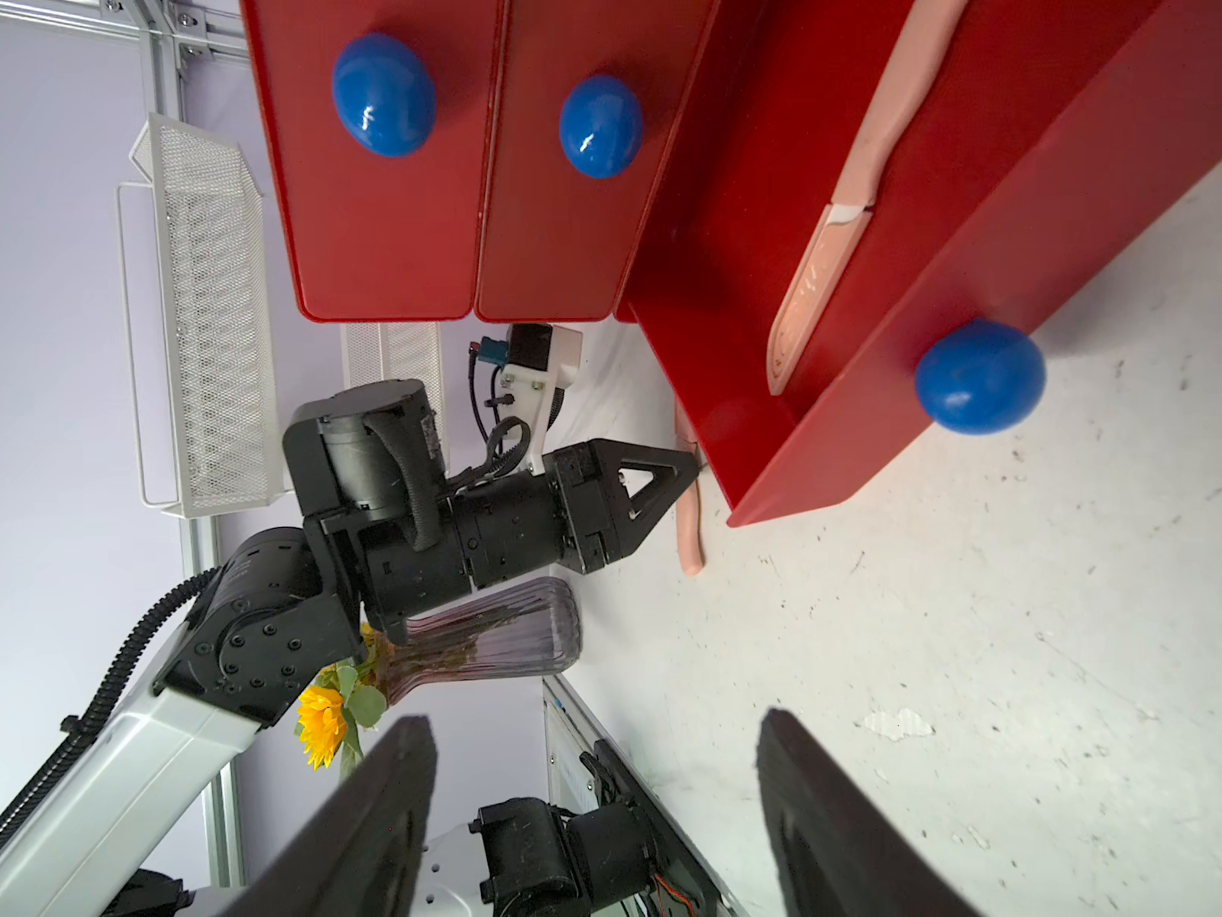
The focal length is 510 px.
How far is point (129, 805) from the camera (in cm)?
26.2
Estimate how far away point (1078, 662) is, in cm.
15.9
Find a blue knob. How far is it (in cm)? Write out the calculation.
Location: (379, 78)
Endpoints: (349, 131), (419, 61)
Size in pixels = √((419 - 349)² + (131 - 61)²) = 99 px
Physical size ≈ 2.9 cm
Depth = focal length · physical size / size in pixels = 510 · 2.9 / 99 = 14.9 cm
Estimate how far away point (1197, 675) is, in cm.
13.6
